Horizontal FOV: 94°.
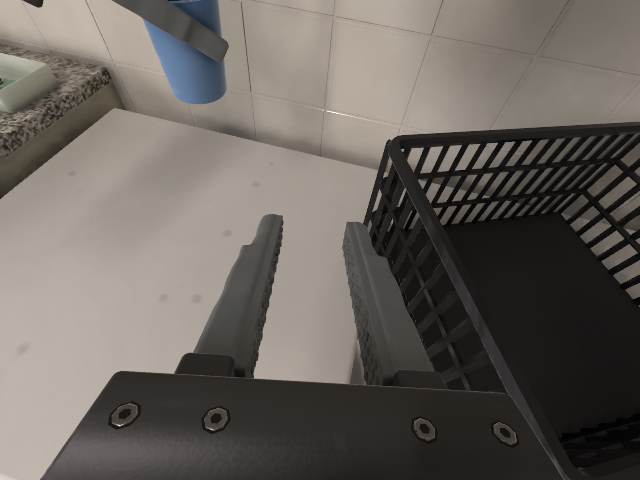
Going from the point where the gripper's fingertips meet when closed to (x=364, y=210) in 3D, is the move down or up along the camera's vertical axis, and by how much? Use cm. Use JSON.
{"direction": "up", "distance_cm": 4.7}

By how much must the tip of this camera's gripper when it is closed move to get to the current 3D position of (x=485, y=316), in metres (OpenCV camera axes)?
(0.125, 0.061, 0.053)

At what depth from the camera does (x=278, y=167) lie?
573 millimetres

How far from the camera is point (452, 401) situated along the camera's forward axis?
6.0cm

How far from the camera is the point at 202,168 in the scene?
0.555m

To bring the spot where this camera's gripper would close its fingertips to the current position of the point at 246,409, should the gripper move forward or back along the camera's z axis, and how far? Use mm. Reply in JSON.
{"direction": "back", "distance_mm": 114}

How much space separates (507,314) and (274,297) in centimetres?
33.0

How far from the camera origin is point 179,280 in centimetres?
42.2

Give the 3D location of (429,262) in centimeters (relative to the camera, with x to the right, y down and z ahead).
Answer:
(17.0, 3.5, 46.6)

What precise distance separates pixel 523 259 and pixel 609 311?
5.08 inches

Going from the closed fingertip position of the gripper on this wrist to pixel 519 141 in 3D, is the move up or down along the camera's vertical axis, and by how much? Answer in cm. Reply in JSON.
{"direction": "up", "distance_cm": 12.0}

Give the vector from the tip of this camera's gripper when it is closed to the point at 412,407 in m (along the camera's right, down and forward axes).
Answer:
(0.021, 0.037, -0.110)

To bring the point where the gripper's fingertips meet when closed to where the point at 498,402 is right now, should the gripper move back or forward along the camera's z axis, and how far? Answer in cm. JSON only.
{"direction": "back", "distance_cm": 10.7}

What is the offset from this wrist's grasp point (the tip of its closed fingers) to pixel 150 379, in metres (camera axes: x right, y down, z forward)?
(-0.029, 0.031, -0.111)

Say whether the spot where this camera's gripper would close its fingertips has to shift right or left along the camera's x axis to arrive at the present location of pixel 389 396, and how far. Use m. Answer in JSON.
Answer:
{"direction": "right", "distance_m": 0.017}

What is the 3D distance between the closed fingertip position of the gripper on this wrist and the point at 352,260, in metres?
0.040

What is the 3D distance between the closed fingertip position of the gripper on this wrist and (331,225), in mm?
334

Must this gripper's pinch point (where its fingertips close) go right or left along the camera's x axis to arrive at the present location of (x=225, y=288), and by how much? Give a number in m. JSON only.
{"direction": "left", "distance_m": 0.028}

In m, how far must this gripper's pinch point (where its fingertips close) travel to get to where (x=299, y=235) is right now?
0.317

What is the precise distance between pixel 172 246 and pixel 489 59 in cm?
55.7
